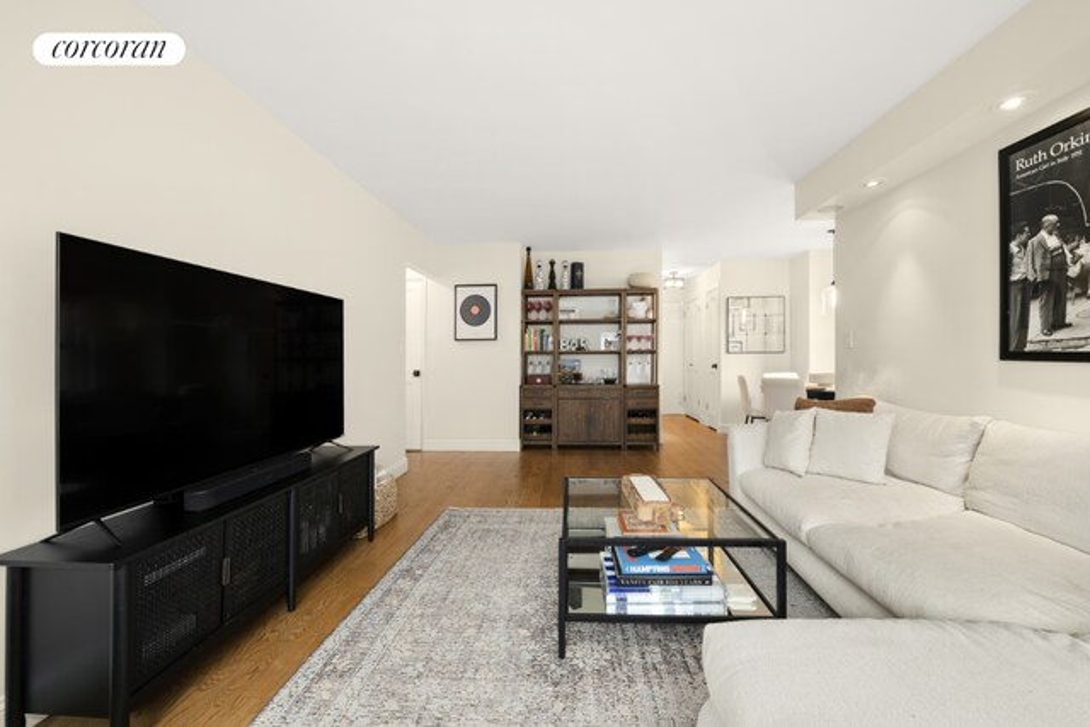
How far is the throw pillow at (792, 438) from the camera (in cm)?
277.3
